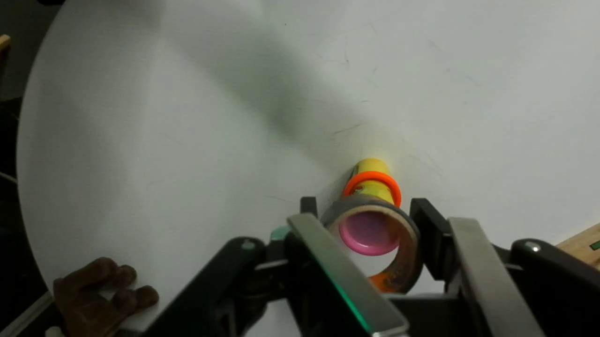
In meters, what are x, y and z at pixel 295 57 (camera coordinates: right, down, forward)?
(-0.006, -0.107, 0.325)

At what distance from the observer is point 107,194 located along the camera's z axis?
1.425ft

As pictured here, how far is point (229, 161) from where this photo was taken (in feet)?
1.264

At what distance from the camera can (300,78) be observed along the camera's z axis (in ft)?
1.092

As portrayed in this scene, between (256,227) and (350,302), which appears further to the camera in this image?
(256,227)

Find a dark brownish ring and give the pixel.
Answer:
[408, 258]

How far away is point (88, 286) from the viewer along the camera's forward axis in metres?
0.454

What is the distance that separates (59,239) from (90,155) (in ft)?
0.525

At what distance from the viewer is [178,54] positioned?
344mm

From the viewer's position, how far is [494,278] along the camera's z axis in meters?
0.089

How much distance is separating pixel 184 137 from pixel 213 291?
31.8 cm

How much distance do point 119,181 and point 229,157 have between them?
152 mm

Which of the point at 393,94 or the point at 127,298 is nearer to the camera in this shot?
the point at 393,94

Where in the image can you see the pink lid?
(371, 236)

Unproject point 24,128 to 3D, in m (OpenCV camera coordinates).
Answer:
(-0.337, -0.050, 0.418)

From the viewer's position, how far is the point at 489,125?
0.321m

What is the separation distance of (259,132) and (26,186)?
339mm

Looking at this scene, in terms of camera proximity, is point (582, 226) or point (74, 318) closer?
point (582, 226)

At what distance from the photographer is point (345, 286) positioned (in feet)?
0.275
